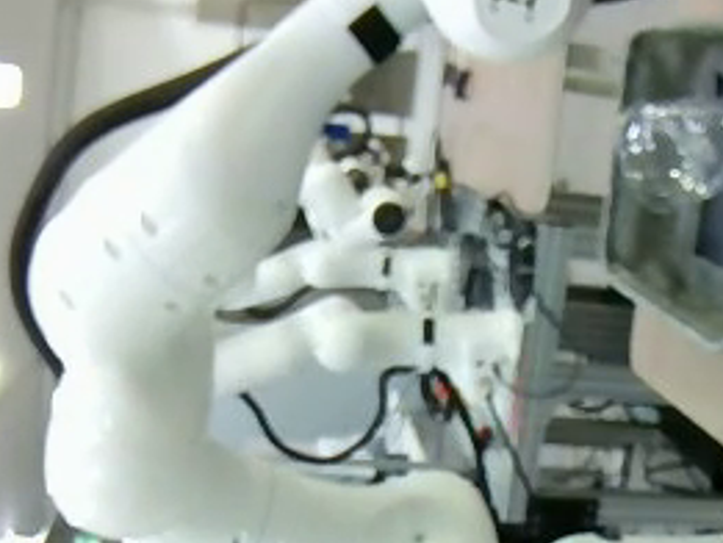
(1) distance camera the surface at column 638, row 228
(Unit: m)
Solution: 0.88 metres
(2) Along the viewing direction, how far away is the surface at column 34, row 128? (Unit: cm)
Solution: 507 centimetres
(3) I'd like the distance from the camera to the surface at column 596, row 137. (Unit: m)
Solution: 2.01 metres
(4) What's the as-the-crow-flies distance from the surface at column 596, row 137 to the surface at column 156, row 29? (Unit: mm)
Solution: 4287 millimetres
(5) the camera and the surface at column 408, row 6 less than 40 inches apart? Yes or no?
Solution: yes
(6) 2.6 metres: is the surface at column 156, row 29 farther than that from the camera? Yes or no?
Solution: yes
